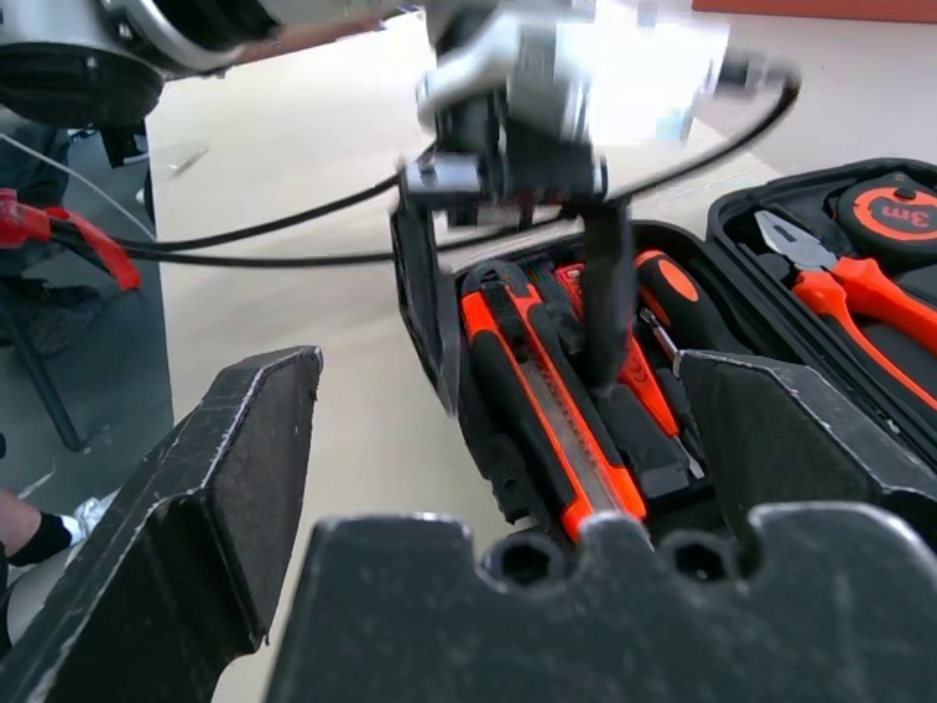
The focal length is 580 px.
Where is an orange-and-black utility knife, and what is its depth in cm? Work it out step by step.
Position in the image: (524, 372)
Opposite edges: (505, 420), (581, 381)
Apparent size = √((581 - 505)² + (420 - 381)²) = 85 px
Real size ≈ 3.6 cm
Distance from the camera = focal length · real size / apparent size = 580 · 3.6 / 85 = 24.6 cm
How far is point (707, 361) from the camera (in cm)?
9.3
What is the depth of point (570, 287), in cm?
28.1
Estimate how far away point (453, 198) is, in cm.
17.6
